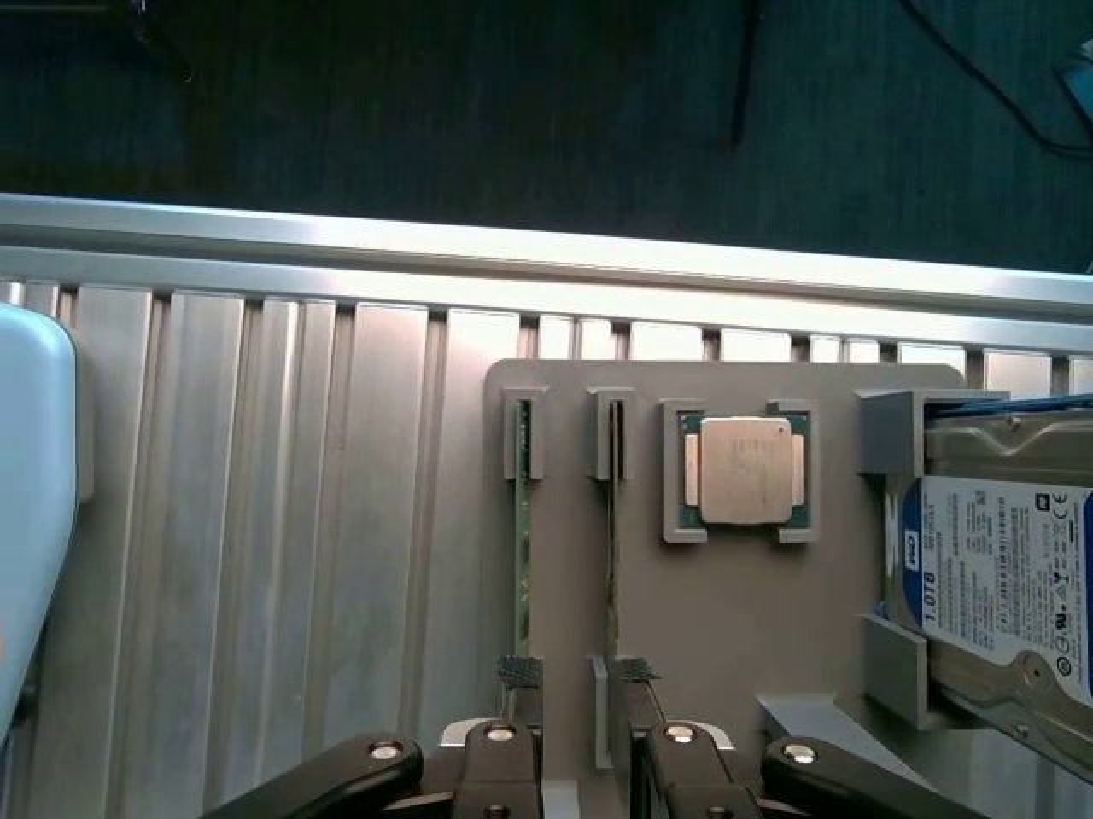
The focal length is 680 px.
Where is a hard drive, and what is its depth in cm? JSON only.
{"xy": [987, 533], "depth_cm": 21.8}
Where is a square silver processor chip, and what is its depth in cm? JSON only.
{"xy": [745, 453], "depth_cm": 27.1}
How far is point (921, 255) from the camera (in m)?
1.201
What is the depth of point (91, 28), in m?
1.157
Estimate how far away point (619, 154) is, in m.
1.182
